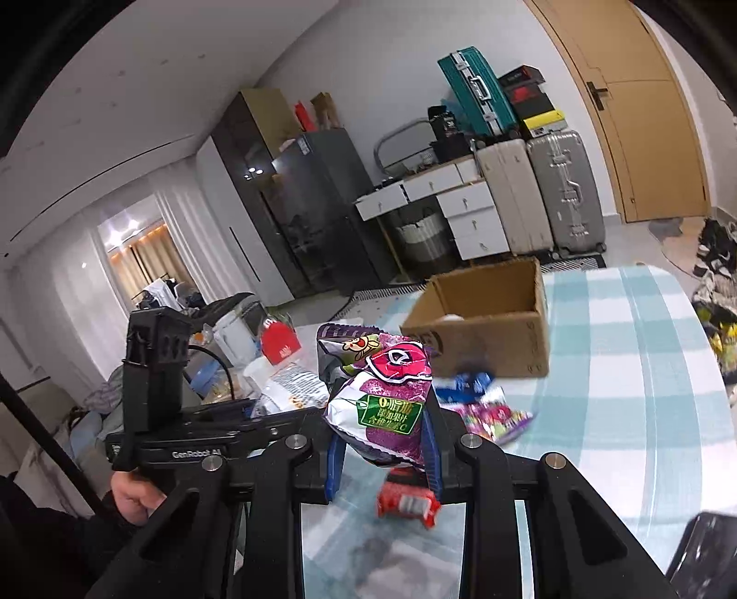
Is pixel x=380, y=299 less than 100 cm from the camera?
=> No
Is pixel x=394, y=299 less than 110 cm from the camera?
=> No
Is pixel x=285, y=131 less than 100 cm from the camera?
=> No
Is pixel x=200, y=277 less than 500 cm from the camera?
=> Yes
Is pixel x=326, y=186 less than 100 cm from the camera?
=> No
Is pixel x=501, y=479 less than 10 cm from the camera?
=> Yes
